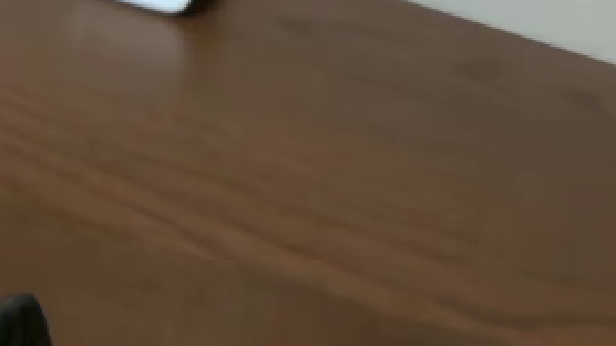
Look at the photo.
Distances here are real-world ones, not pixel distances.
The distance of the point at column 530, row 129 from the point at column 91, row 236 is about 0.29 m.
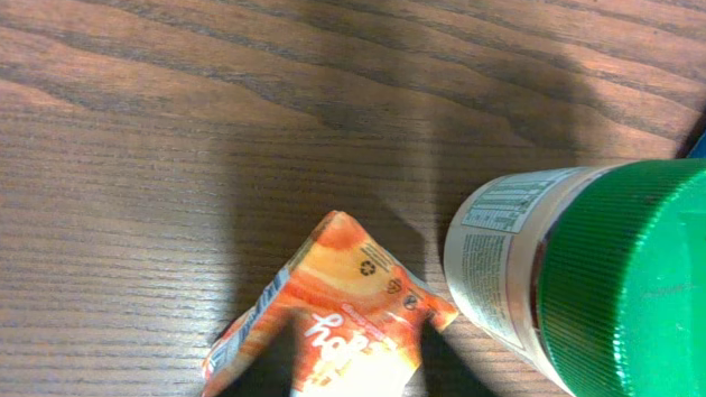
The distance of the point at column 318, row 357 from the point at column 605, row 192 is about 0.09 m.
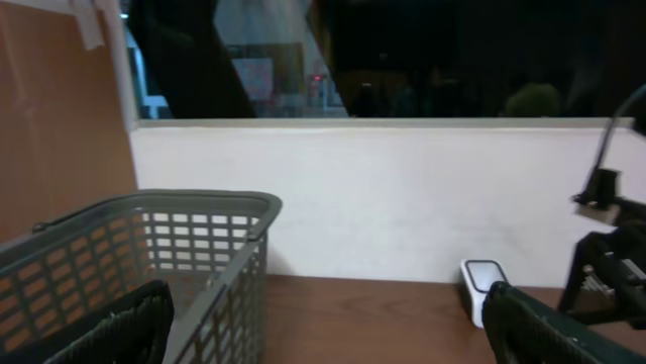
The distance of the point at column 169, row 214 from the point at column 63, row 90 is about 0.31 m.
